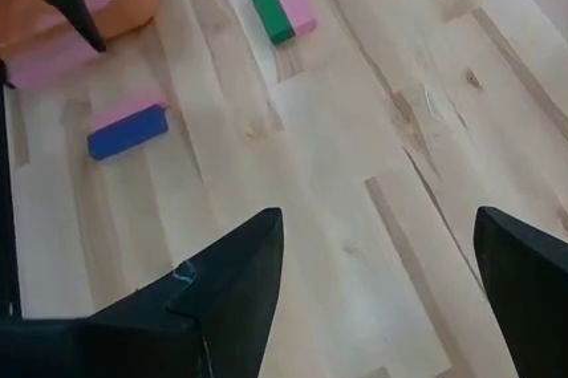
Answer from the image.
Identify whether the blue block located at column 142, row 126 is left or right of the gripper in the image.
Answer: Left, no doubt.
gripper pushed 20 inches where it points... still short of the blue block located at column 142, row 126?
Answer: no
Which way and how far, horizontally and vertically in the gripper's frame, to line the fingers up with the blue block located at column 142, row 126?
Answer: It's 8.2 inches left and 2.5 inches down in the gripper's frame.
